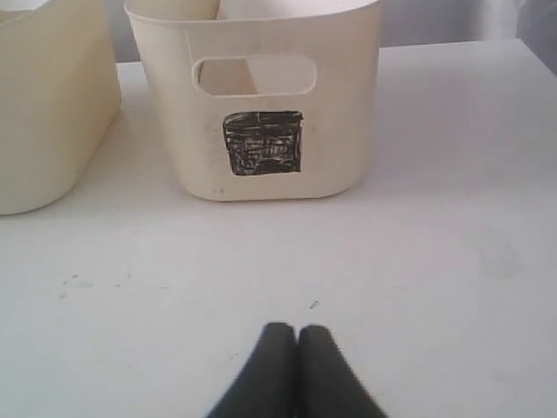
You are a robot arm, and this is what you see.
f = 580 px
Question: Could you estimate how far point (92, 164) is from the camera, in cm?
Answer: 53.1 centimetres

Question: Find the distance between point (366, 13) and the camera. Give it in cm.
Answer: 34.2 centimetres

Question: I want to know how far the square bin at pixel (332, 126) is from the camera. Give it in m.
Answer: 0.398 metres

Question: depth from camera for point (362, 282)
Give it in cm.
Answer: 37.0 centimetres

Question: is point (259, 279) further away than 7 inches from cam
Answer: yes

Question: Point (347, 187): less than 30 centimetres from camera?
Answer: no

